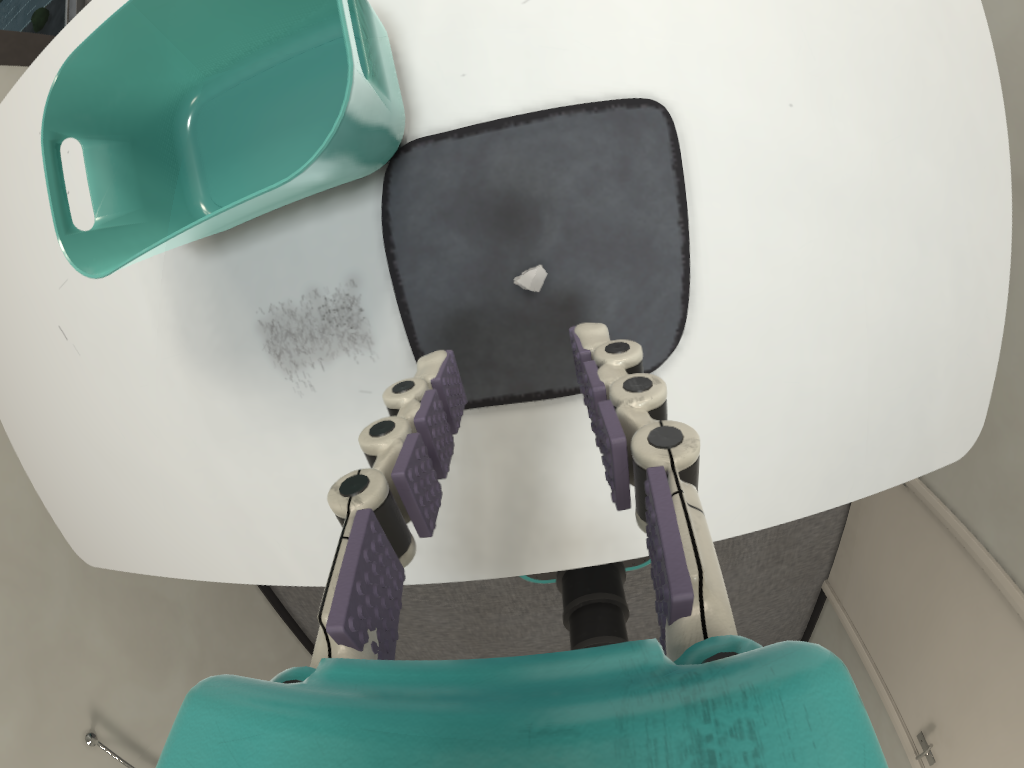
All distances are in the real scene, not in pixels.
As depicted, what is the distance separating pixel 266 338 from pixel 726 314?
1.016 ft

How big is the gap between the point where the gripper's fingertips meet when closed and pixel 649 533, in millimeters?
76

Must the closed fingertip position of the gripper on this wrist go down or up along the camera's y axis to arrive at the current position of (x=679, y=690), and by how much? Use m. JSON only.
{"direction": "down", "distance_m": 0.027}

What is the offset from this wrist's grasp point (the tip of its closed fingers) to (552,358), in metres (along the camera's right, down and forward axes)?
(0.024, -0.018, 0.131)

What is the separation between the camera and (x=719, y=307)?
0.869 ft

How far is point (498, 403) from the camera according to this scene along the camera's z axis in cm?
29.2

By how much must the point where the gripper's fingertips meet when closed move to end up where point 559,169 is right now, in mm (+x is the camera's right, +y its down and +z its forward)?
(25, -122, 85)

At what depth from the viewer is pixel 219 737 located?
3.3 centimetres

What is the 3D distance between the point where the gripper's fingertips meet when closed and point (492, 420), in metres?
0.15

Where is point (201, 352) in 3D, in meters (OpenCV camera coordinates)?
(-0.237, -0.024, 0.290)

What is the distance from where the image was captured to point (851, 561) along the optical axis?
1.44 meters

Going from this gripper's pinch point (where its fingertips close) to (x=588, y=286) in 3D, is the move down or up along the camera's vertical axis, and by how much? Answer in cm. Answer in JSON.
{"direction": "up", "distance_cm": 5.9}

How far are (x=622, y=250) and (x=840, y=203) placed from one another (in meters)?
0.16

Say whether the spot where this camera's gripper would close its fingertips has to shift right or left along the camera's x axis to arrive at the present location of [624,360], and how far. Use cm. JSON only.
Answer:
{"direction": "right", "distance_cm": 3.1}

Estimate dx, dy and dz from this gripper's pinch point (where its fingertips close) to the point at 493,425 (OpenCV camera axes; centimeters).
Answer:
(-1.4, 2.6, 15.4)

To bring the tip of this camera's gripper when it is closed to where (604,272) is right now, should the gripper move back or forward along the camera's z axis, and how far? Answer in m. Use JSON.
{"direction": "forward", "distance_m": 0.108}

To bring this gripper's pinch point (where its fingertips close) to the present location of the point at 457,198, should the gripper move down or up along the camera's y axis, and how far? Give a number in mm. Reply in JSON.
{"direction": "up", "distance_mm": 108}

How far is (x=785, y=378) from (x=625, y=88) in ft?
0.72

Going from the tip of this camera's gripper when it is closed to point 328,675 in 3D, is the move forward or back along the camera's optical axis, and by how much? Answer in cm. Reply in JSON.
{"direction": "back", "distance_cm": 10.4}

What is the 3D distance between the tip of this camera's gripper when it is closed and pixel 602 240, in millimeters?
141
